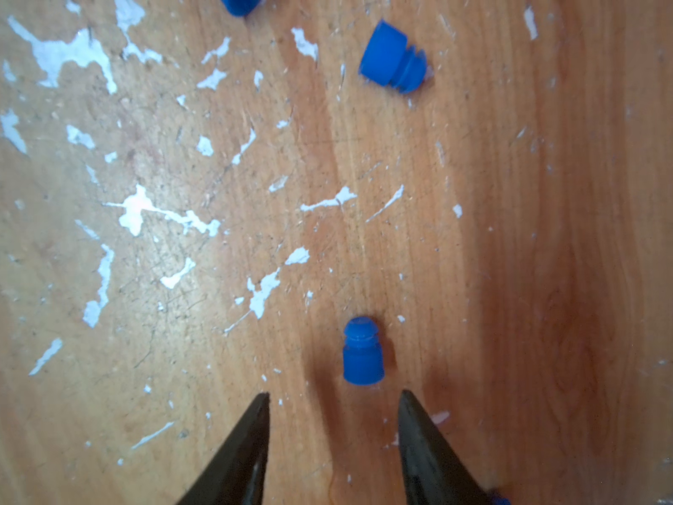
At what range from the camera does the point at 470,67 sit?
0.349ft

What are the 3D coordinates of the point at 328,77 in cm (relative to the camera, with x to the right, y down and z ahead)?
(-0.3, -6.1, 10.4)

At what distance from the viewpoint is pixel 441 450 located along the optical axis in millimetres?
71

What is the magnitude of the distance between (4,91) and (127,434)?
13.1cm

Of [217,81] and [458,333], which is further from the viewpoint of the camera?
[458,333]

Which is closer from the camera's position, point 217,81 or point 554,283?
point 217,81

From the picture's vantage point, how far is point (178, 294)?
0.113m

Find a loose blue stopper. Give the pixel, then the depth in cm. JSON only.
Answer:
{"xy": [363, 352], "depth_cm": 11.0}

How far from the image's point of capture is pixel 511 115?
0.362ft

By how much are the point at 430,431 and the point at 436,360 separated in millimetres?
52

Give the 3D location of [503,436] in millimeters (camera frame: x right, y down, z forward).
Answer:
(78, 81, 135)

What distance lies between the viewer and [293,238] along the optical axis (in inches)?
4.44

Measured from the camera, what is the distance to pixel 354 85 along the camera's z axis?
10.5cm

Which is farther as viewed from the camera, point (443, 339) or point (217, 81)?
point (443, 339)

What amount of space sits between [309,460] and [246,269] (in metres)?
0.086

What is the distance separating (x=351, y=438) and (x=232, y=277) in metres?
0.086

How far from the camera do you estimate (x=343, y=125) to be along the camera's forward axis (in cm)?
10.7

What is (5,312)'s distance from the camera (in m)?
0.110
